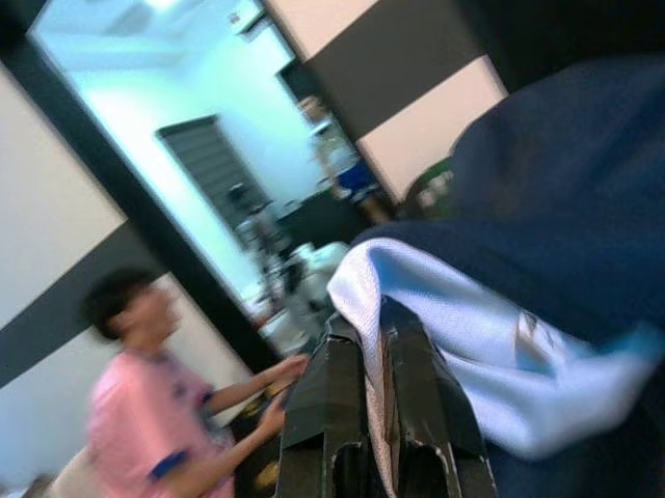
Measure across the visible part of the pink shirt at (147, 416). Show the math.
Physical size ≈ 29.1 cm
Edge pixels: (121, 352), (168, 466)
Apparent size = sqrt((168 - 121)^2 + (466 - 352)^2) = 123 px
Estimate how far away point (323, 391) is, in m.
0.07
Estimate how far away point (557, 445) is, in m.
0.09
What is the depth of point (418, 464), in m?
0.06
